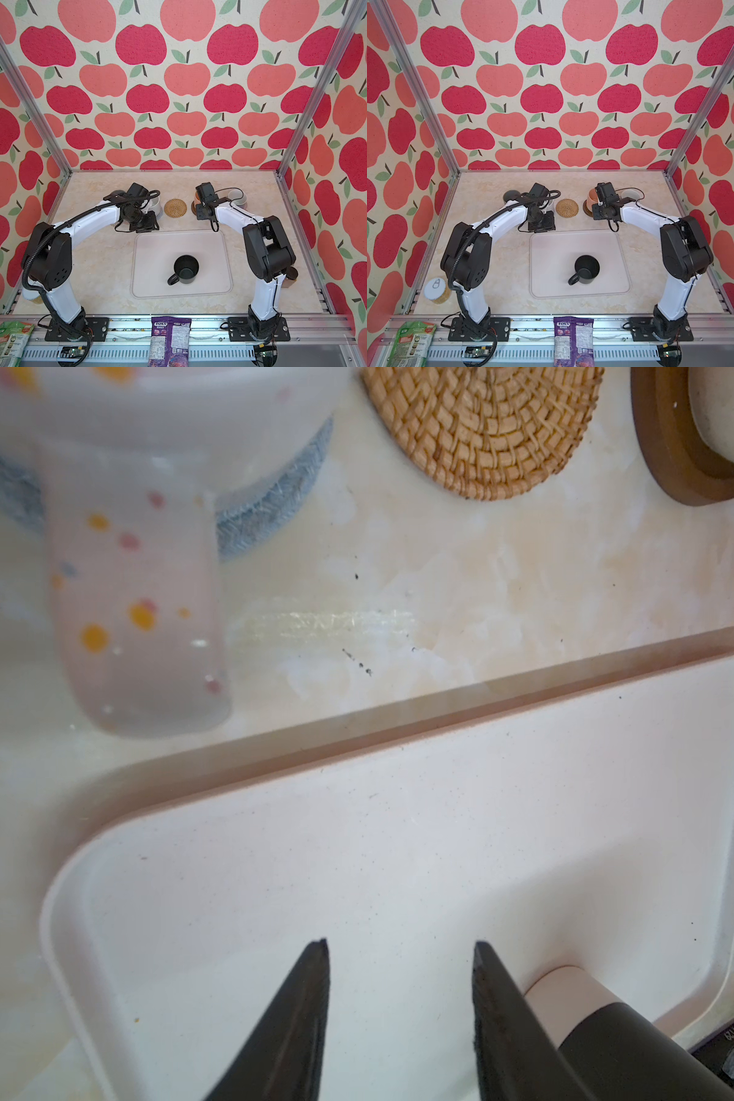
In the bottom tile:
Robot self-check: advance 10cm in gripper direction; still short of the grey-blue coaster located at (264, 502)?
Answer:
No
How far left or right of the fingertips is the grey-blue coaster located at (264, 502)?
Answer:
Left 4.2cm
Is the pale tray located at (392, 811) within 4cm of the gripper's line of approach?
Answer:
Yes
